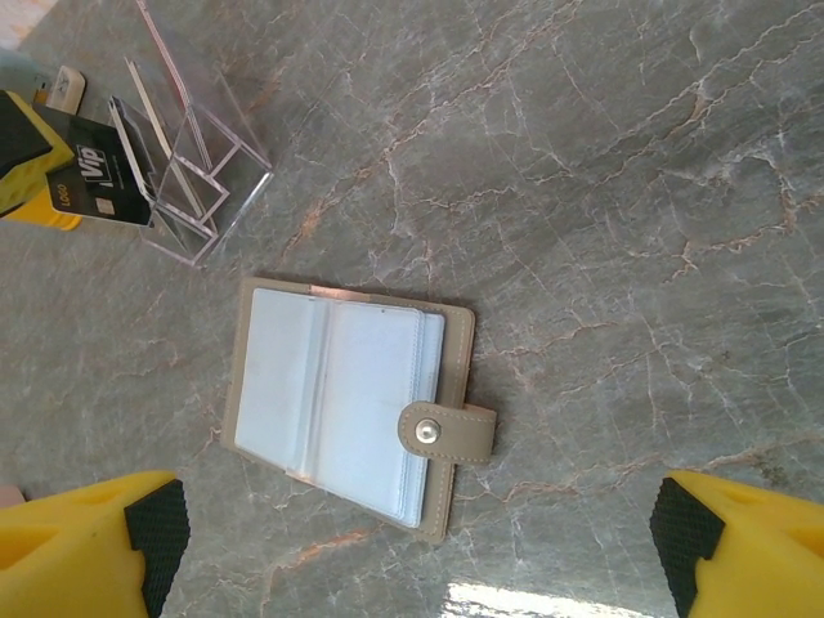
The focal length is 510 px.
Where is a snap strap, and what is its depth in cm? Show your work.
Location: (451, 431)
Edge pixels: (397, 430), (493, 436)
Size in the image = sqrt((493 - 397)**2 + (436 - 430)**2) = 96 px
Actual size ~ 3.8 cm
Distance = focal length * actual size / size in the image = 510 * 3.8 / 96 = 20.2 cm
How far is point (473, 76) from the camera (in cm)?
22.9
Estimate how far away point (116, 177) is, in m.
0.299
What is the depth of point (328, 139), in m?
0.281
